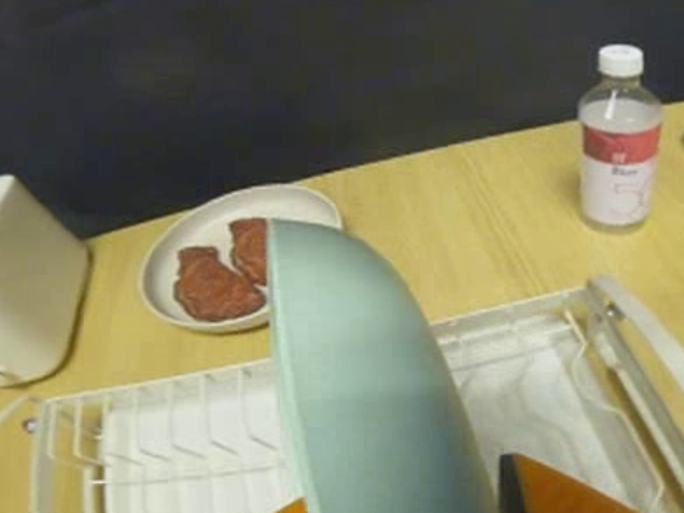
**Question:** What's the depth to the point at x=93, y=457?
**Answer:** 15.6 in.

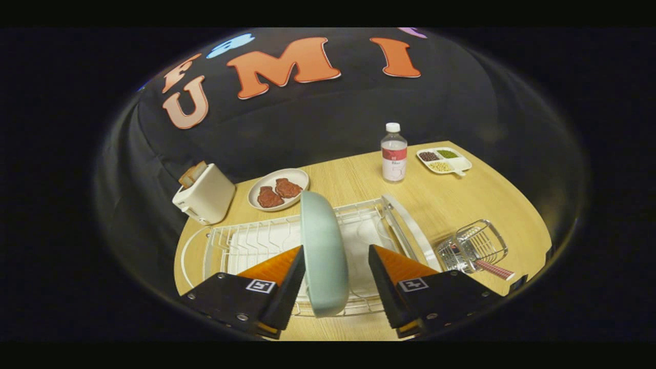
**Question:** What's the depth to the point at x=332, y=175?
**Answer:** 20.1 in.

